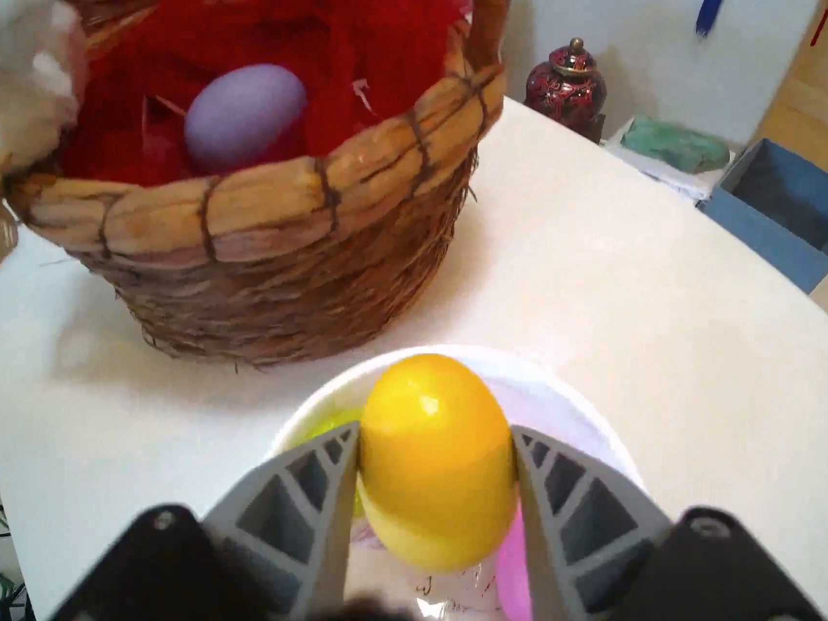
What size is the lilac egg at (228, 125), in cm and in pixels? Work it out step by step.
Real size ≈ 5.4 cm
Endpoints: (190, 158), (291, 72)
Size in pixels = √((291 − 190)² + (158 − 72)²) = 133 px
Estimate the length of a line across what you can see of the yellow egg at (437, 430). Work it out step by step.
Real size ≈ 5.7 cm
Endpoints: (437, 355), (437, 570)
Size in pixels = 570 − 355 = 215 px
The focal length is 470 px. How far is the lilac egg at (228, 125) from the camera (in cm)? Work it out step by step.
Depth = focal length × real size / size in pixels = 470 × 5.4 / 133 = 19.1 cm
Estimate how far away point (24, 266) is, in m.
0.29
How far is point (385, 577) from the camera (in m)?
0.18
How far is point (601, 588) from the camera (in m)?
0.07
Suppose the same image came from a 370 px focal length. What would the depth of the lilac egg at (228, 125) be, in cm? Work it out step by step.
Depth = focal length × real size / size in pixels = 370 × 5.4 / 133 = 15.0 cm
